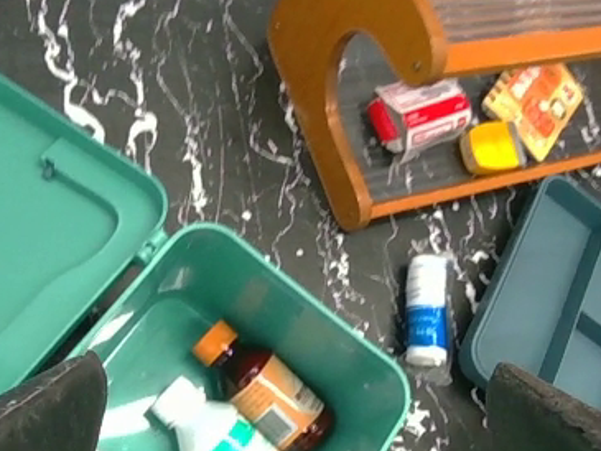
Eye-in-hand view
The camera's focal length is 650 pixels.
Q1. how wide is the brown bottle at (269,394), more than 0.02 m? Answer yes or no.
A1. yes

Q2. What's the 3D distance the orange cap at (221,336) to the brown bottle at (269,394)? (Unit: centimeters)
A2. It's about 4.8 cm.

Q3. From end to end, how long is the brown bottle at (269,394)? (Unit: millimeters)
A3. Looks like 100 mm.

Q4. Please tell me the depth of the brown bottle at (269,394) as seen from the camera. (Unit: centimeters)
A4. Roughly 40.5 cm.

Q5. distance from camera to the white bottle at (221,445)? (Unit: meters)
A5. Looks like 0.386 m.

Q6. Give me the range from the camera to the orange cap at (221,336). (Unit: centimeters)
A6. About 41.4 cm from the camera.

